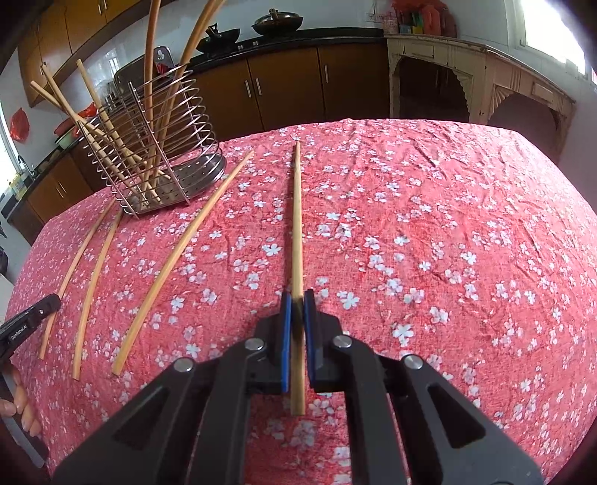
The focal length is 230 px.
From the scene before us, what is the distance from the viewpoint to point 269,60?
0.906 meters

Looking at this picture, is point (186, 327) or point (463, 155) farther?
point (463, 155)

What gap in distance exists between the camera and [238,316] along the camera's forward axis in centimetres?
12.8

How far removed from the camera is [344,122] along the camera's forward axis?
0.286 m

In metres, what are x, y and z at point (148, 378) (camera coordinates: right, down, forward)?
(-0.095, 0.086, 0.104)

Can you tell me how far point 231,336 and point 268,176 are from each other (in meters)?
0.156

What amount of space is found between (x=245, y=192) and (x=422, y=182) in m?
0.168

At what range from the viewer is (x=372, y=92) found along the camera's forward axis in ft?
3.542

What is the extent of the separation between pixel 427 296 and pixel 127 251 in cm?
25.7

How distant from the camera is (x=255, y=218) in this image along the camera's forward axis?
0.182 m

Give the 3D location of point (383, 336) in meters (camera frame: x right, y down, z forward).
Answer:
(0.045, 0.049, 0.108)

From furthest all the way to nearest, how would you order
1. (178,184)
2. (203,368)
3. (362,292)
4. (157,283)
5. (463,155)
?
1. (463,155)
2. (178,184)
3. (157,283)
4. (362,292)
5. (203,368)

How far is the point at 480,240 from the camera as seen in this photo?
0.134 metres

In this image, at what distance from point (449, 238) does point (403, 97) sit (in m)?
1.151

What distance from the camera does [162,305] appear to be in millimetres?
139

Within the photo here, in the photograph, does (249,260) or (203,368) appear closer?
(203,368)

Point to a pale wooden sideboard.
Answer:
(478, 78)

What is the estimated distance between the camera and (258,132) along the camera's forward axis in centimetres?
123.4
